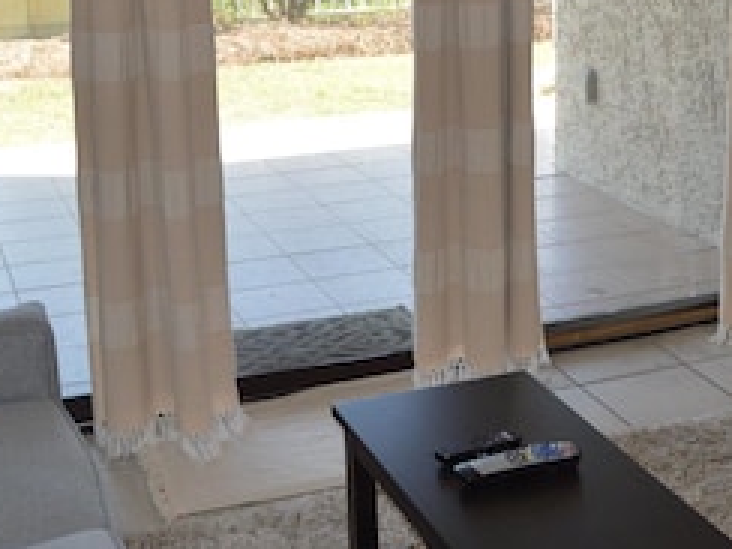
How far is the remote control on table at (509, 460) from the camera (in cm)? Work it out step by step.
Opposite edges: (453, 476), (579, 449)
Physical size ≈ 21.2 cm
Size in pixels = √((579 - 453)² + (476 - 449)²) = 129 px
Focal length ≈ 1480 px
Distance = focal length × physical size / size in pixels = 1480 × 21.2 / 129 = 243.2 cm
